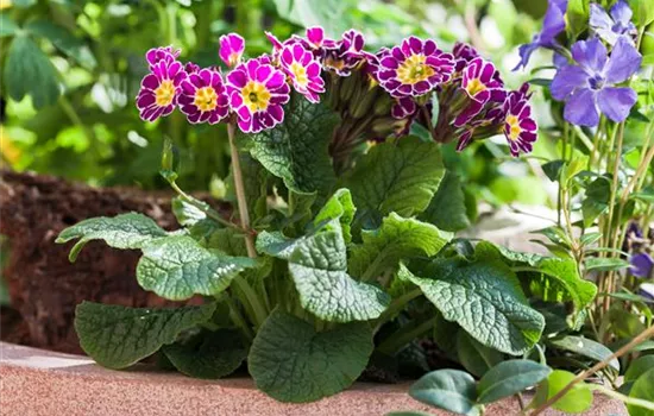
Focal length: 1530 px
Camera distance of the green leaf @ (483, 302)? 0.641 metres
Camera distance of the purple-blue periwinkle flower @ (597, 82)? 0.667 metres
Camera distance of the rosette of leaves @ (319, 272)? 0.618 metres
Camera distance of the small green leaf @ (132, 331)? 0.668 metres
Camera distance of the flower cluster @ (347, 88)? 0.709 metres
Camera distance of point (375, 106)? 0.713 metres
